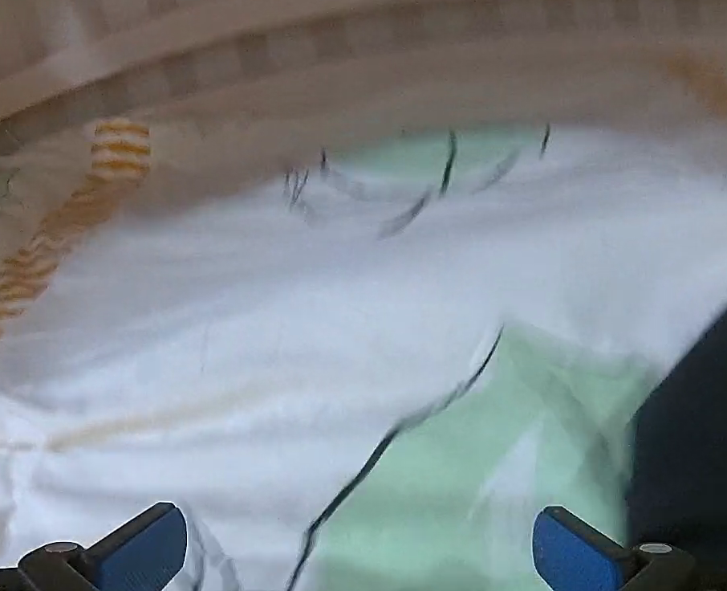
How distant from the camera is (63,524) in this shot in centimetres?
24.1

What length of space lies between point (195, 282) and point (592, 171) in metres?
0.327

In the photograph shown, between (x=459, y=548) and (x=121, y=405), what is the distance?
7.91 inches

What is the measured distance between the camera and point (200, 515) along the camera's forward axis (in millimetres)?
238

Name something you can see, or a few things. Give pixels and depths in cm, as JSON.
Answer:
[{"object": "duvet", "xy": [205, 339], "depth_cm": 33.3}]

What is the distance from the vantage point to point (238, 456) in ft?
0.878

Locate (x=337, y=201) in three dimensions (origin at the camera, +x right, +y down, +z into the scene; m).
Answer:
(-0.023, -0.084, 0.529)

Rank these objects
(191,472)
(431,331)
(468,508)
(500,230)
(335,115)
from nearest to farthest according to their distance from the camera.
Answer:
1. (468,508)
2. (191,472)
3. (431,331)
4. (500,230)
5. (335,115)

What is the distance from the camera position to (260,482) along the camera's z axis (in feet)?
0.830

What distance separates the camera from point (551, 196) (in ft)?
1.398

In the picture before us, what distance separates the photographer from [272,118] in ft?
2.658

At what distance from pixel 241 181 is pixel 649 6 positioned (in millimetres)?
727

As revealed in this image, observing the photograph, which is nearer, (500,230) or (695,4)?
(500,230)

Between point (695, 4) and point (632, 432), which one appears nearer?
point (632, 432)

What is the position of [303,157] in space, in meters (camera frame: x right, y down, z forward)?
(-0.066, -0.155, 0.656)

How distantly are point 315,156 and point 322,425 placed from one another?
1.402ft

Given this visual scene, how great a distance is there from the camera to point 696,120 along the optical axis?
0.584 meters

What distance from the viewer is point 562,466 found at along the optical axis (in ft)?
0.764
